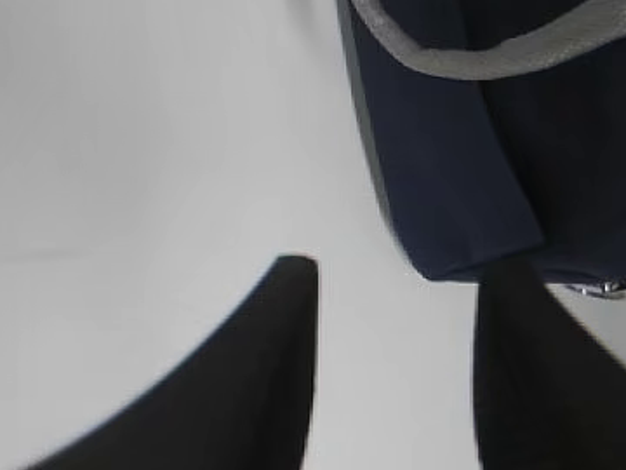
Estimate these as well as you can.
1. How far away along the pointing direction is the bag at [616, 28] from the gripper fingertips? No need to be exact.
Projected onto the approach axis, the distance from the fingertips to the bag at [616, 28] comes to 18 centimeters.
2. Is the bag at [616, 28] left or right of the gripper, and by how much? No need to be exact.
Measured sideways from the fingers, the position of the bag at [616, 28] is 7 centimeters right.
